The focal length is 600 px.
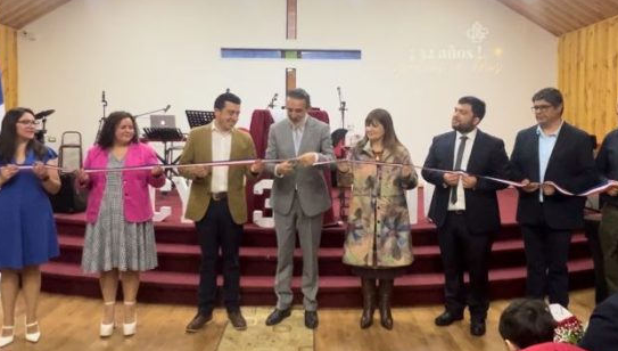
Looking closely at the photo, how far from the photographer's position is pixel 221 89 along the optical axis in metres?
9.14

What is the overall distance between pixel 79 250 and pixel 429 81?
218 inches

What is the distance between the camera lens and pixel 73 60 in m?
9.17

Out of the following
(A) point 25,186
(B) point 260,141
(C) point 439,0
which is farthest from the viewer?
(C) point 439,0

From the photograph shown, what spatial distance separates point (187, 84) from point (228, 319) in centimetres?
550

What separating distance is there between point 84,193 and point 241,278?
251 centimetres

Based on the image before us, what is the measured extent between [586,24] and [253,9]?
15.9 ft

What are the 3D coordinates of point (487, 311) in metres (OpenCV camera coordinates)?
(1.31, 0.99, 4.38)

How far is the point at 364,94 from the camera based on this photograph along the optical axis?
9055mm

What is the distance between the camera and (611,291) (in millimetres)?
3823

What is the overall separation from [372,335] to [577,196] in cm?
164

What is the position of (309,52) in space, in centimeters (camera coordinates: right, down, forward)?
(1, -189, 906)

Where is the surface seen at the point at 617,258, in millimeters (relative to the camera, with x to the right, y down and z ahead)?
(1002, 265, 1928)

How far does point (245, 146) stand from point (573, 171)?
217cm

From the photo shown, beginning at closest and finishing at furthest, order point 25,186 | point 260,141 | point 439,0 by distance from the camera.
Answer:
point 25,186 → point 260,141 → point 439,0

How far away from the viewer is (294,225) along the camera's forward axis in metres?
4.24

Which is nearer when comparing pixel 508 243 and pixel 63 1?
pixel 508 243

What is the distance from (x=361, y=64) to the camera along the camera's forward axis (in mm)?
8994

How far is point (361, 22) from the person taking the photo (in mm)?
8922

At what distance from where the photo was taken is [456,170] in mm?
4116

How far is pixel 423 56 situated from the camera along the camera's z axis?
8829 millimetres

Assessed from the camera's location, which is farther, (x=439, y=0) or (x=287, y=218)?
(x=439, y=0)

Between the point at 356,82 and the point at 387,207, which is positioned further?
the point at 356,82
